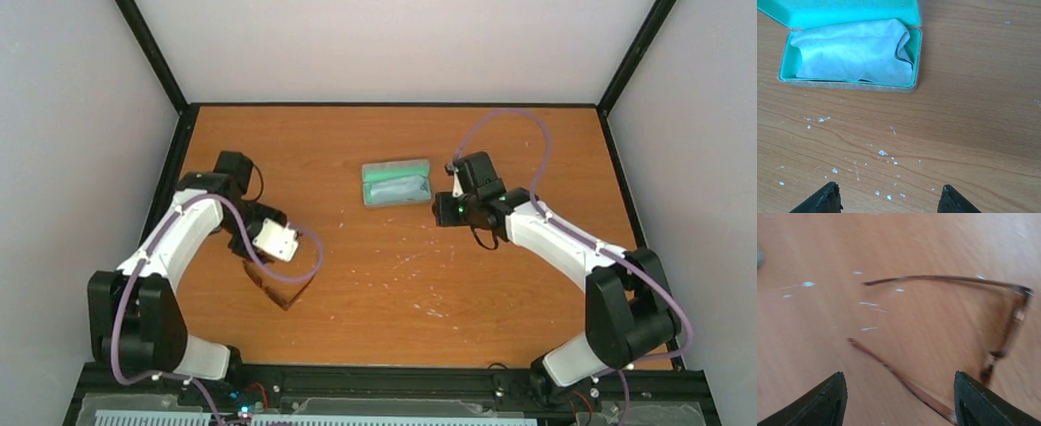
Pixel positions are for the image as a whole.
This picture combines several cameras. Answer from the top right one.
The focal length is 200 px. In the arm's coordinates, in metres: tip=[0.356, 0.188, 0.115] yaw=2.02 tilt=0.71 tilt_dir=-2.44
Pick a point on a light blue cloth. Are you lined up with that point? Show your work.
Light blue cloth: pixel (851, 51)
Where the gripper would land, going straight down: (914, 177)
Gap right in the picture ~ -0.062 m
Gap up in the picture ~ 0.133 m
Picture right, in the arm's axes = (cos(yaw), sin(yaw)) = (cos(2.02), sin(2.02)) = (-0.434, 0.901)
Picture up, in the arm's axes = (-sin(yaw), cos(yaw)) = (-0.901, -0.434)
Move = gap right * picture right + gap up * picture up = -0.062 * (-0.434, 0.901) + 0.133 * (-0.901, -0.434) = (-0.093, -0.114) m
New position = tip + move = (0.356, 0.188) + (-0.093, -0.114) = (0.263, 0.074) m
Distance to move = sqrt((-0.093)**2 + (-0.114)**2) = 0.147 m
Lined up (within 0.02 m)? 0.147 >= 0.02, so no
